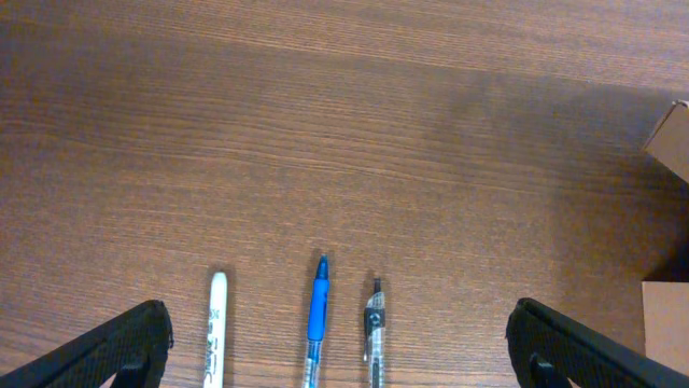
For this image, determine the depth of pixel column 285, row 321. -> The z-distance from the camera to pixel column 285, row 321 is 24.8 cm.
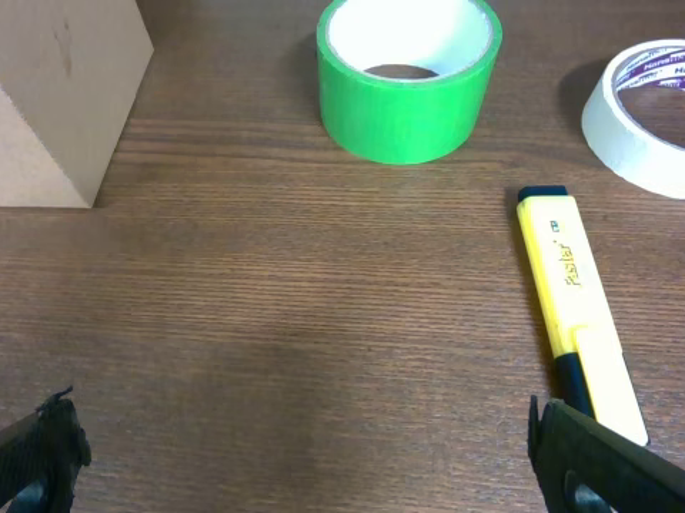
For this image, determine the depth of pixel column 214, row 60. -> The z-distance from the camera to pixel column 214, row 60 is 29.4 cm.
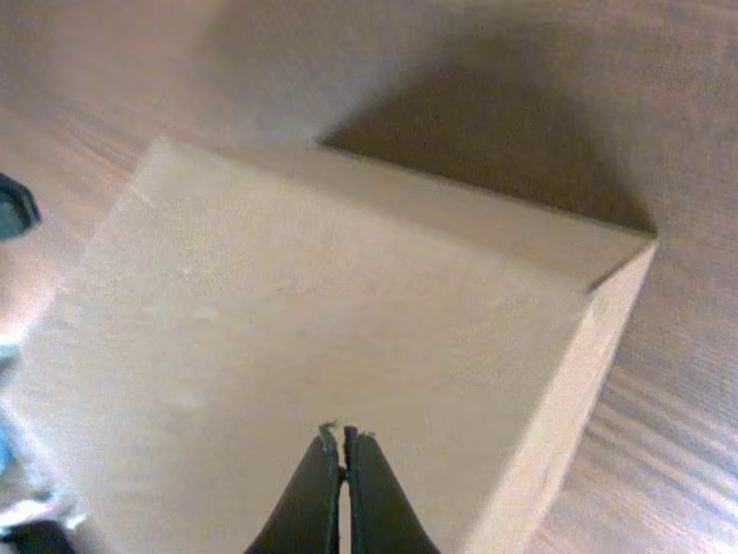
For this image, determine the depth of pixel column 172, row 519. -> The z-distance from the camera to pixel column 172, row 519 is 15.7 cm.
